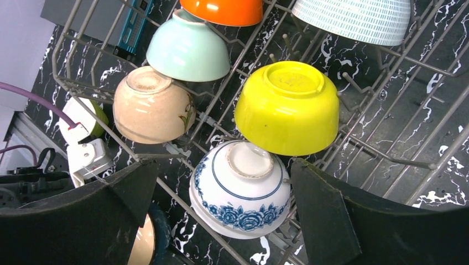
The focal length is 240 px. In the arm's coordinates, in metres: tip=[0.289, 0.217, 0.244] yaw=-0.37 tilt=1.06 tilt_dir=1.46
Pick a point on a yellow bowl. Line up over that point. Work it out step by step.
Yellow bowl: at (287, 106)
Where the gripper would land: (268, 164)
Gap right in the image ≈ 0.026 m
Gap up in the image ≈ 0.051 m
Image right, in the arm's axes = (cos(yaw), sin(yaw)) = (cos(-0.37), sin(-0.37)) = (0.932, -0.362)
Image up, in the arm's axes = (-sin(yaw), cos(yaw)) = (0.362, 0.932)
Move = gap right × image right + gap up × image up = 0.026 × (0.932, -0.362) + 0.051 × (0.362, 0.932) = (0.043, 0.038) m
Target = tip + move = (0.289, 0.217) + (0.043, 0.038) = (0.332, 0.255) m
Length of the move = √(0.043² + 0.038²) = 0.057 m
Lined up before moving (within 0.02 m)? 0.057 ≥ 0.02, so no
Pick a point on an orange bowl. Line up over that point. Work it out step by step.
Orange bowl: at (235, 13)
Where the gripper would land: (268, 164)
Gap right in the image ≈ -0.041 m
Gap up in the image ≈ 0.187 m
Image right, in the arm's axes = (cos(yaw), sin(yaw)) = (cos(-0.37), sin(-0.37)) = (0.932, -0.362)
Image up, in the arm's axes = (-sin(yaw), cos(yaw)) = (0.362, 0.932)
Move = gap right × image right + gap up × image up = -0.041 × (0.932, -0.362) + 0.187 × (0.362, 0.932) = (0.029, 0.189) m
Target = tip + move = (0.289, 0.217) + (0.029, 0.189) = (0.318, 0.406) m
Length of the move = √(0.029² + 0.189²) = 0.191 m
Lined up before moving (within 0.02 m)? 0.191 ≥ 0.02, so no
